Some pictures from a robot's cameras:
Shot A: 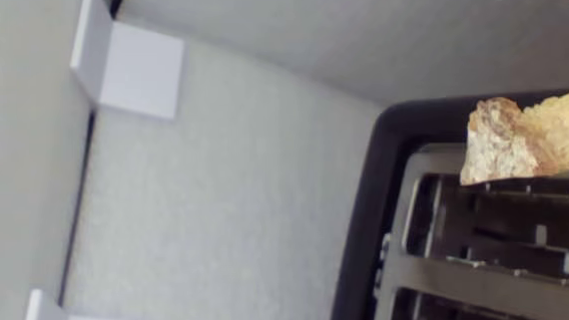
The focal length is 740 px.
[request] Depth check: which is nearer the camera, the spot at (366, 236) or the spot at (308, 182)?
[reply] the spot at (366, 236)
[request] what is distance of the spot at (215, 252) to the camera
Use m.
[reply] roughly 0.609 metres
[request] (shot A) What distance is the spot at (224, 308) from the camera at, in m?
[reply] roughly 0.595 metres
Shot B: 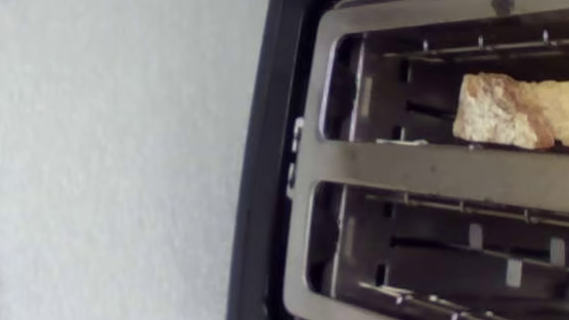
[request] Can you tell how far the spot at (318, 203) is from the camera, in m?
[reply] roughly 0.384 metres
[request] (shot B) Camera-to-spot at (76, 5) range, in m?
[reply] roughly 0.502 metres
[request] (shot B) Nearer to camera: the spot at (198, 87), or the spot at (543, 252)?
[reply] the spot at (543, 252)
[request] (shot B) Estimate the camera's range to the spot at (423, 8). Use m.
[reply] roughly 0.348 metres
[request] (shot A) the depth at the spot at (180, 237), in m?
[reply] roughly 0.598 metres
